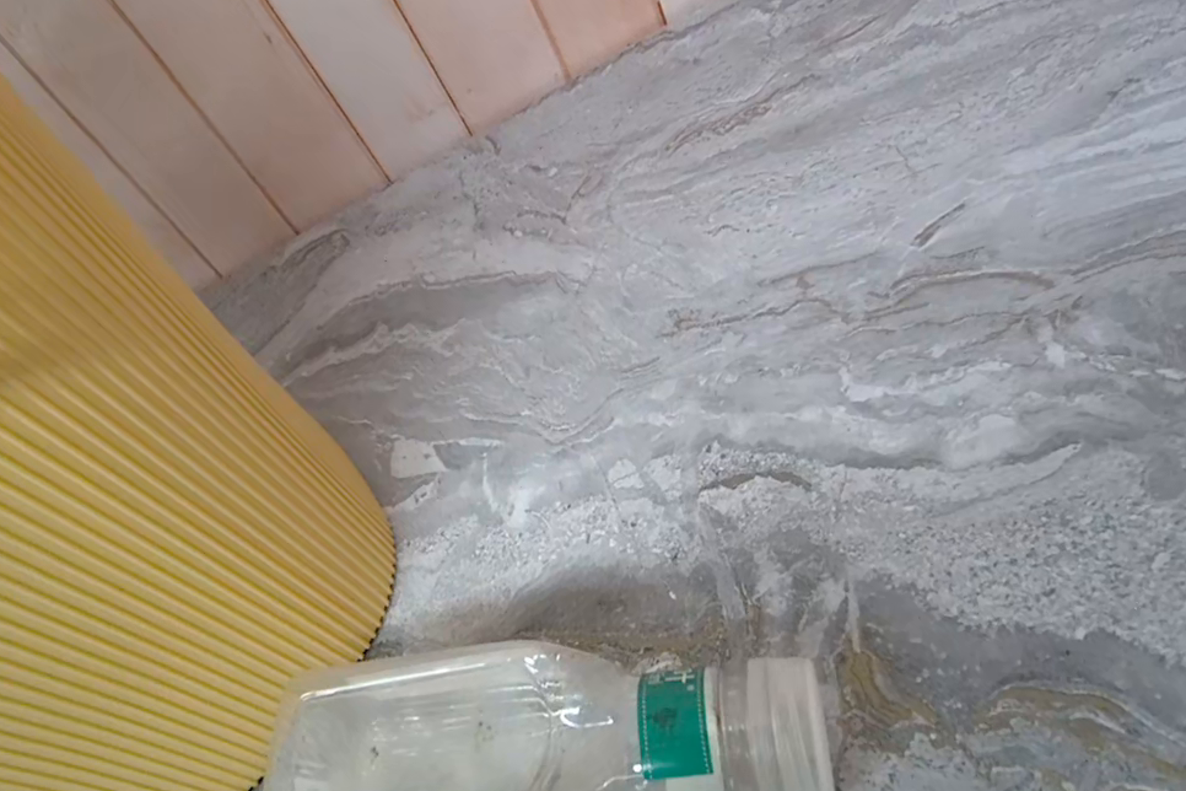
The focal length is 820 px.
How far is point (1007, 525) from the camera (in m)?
0.25
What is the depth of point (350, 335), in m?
0.47
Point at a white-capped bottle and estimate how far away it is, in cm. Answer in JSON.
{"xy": [502, 758], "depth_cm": 22.8}
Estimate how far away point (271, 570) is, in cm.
29.2
